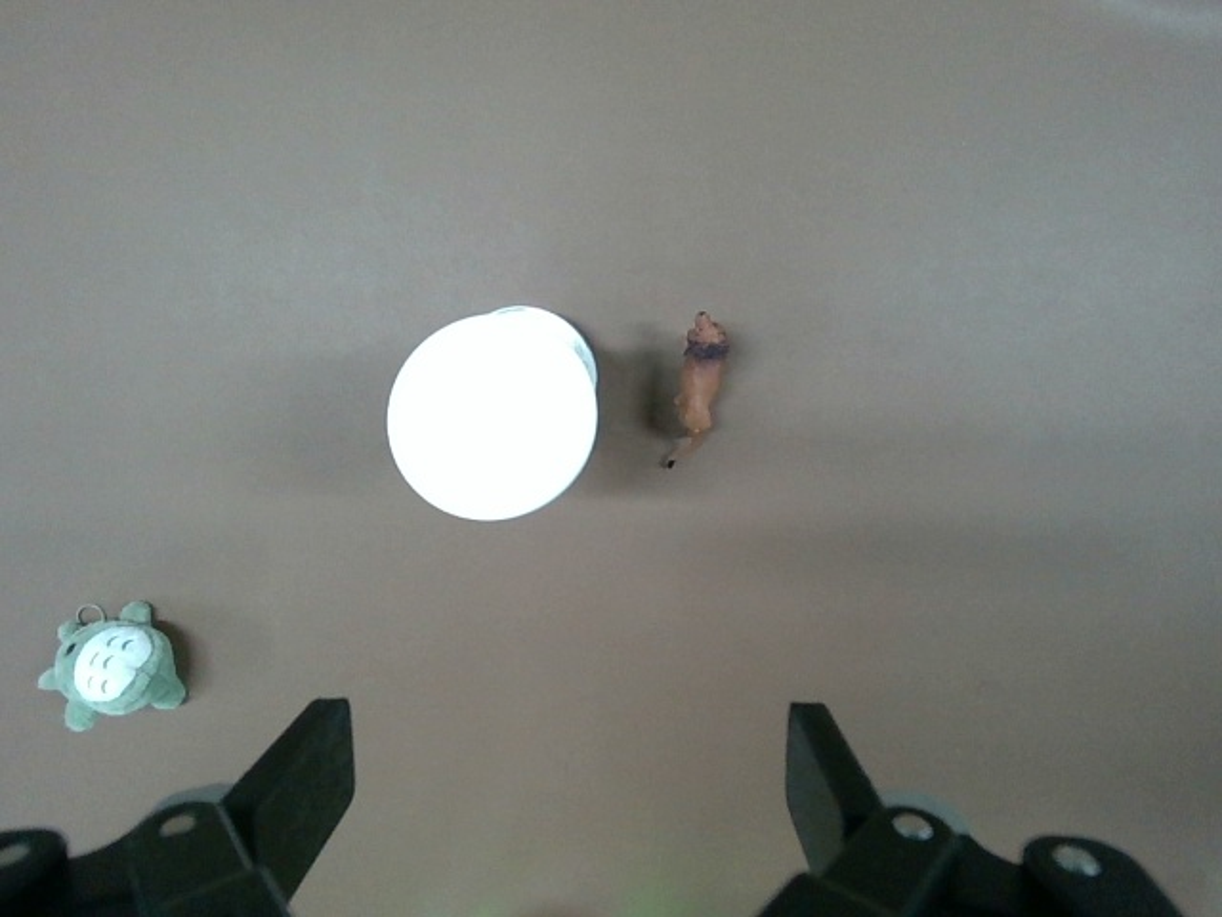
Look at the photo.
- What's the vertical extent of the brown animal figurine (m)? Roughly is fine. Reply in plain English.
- It stands 0.08 m high.
